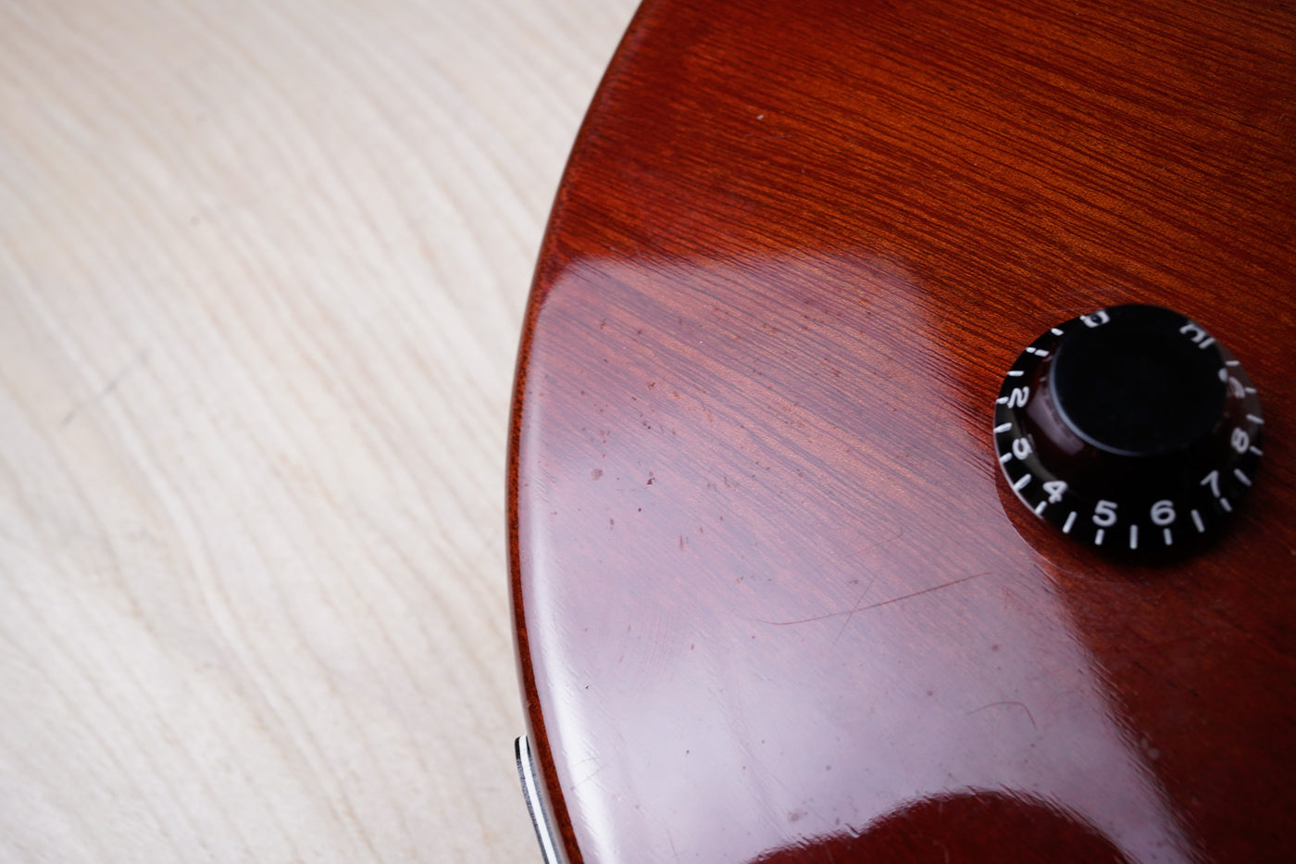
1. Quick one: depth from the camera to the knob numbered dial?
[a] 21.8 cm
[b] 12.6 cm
b
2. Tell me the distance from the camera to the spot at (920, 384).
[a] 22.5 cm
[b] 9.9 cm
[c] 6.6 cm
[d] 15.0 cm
d
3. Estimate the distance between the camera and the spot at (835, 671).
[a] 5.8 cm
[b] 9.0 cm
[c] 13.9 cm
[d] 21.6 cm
c
